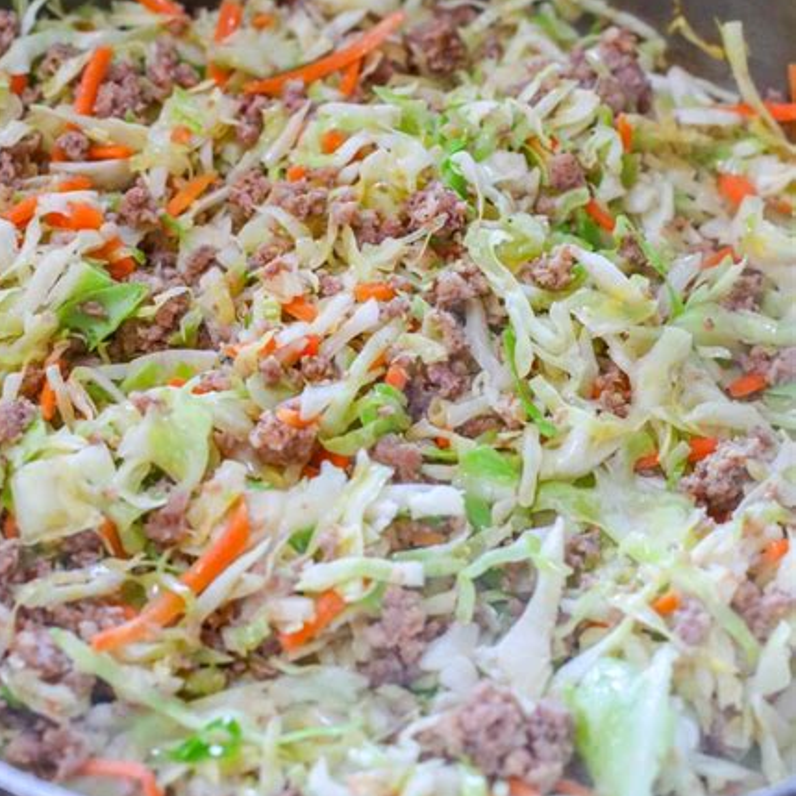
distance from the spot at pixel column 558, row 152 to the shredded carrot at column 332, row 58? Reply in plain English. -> Measured in 3D, the distance from the spot at pixel column 558, row 152 to the shredded carrot at column 332, row 58 is 7.7 centimetres.
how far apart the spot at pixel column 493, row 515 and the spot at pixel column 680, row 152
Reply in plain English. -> As the crow flies, the spot at pixel column 493, row 515 to the spot at pixel column 680, row 152 is 15.3 centimetres.
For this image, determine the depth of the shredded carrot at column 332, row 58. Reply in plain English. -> The range from the camera to the shredded carrot at column 332, row 58 is 65.1 centimetres.
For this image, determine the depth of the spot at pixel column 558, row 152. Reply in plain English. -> Along the camera's viewing axis, the spot at pixel column 558, row 152 is 62.3 centimetres out.
